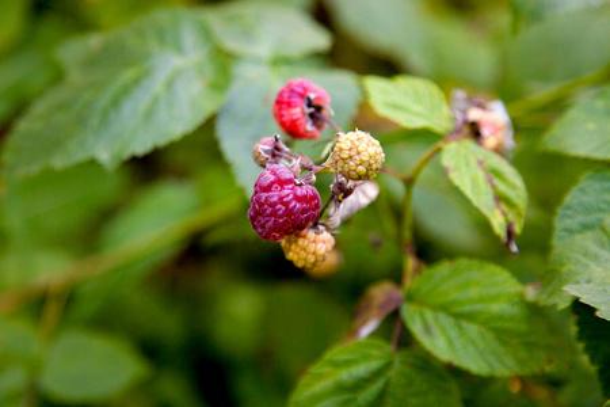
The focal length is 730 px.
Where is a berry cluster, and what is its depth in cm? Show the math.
Location: (297, 190)
Opposite edges: (298, 266), (317, 86)
Apparent size = √((317 − 298)² + (266 − 86)²) = 181 px
Physical size ≈ 4.3 cm
Depth = focal length × physical size / apparent size = 730 × 4.3 / 181 = 17.3 cm
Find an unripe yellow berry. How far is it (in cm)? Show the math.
Location: (357, 156)
Opposite edges: (332, 152), (384, 160)
Apparent size = √((384 − 332)² + (160 − 152)²) = 53 px
Physical size ≈ 1.2 cm
Depth = focal length × physical size / apparent size = 730 × 1.2 / 53 = 16.5 cm
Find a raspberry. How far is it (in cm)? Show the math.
Location: (281, 204)
Opposite edges: (278, 240), (285, 167)
Apparent size = √((285 − 278)² + (240 − 167)²) = 73 px
Physical size ≈ 1.7 cm
Depth = focal length × physical size / apparent size = 730 × 1.7 / 73 = 17.0 cm
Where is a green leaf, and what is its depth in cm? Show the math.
Location: (479, 320)
Opposite edges: (410, 288), (557, 357)
Apparent size = √((557 − 410)² + (357 − 288)²) = 162 px
Physical size ≈ 4.4 cm
Depth = focal length × physical size / apparent size = 730 × 4.4 / 162 = 19.8 cm
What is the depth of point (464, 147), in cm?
20.0
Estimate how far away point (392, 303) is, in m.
0.215
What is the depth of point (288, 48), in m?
0.261
